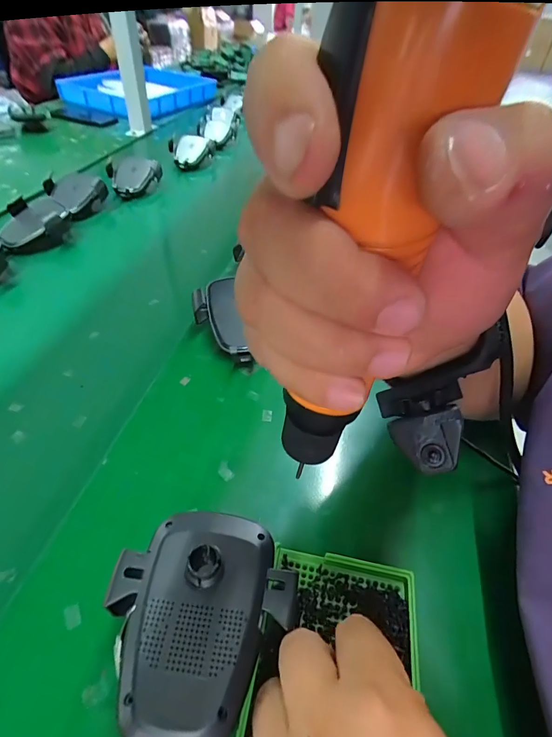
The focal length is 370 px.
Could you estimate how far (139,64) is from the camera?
2.715ft

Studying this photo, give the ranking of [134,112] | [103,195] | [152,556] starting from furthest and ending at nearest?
[134,112] → [103,195] → [152,556]

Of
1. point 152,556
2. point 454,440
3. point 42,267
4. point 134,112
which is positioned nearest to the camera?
point 454,440

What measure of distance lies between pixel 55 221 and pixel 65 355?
9.48 inches

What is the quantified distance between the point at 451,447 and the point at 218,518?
0.447 feet

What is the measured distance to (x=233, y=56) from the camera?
4.965 ft

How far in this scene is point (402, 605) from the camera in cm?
22.7

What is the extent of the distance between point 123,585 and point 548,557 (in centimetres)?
22.5

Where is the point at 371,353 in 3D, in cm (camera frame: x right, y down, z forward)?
(2.8, -0.4, 10.8)

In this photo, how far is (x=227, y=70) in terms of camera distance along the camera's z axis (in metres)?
1.42

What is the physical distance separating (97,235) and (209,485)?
0.51m

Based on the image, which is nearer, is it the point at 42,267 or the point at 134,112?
the point at 42,267

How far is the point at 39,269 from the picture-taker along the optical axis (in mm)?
539

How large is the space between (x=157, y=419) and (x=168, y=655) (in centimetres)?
18.2

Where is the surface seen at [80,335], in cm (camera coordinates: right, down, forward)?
(-22.9, -3.8, 43.6)

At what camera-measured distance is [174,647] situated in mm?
174

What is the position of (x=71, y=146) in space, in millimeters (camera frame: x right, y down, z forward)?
(-466, -505, 850)

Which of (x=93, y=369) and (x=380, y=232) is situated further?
(x=93, y=369)

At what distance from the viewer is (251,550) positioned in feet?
0.68

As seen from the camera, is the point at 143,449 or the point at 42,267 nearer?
the point at 143,449

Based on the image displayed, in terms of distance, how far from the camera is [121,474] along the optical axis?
301 mm

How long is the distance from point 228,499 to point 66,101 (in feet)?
4.09

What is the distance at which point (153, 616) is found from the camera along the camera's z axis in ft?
0.60
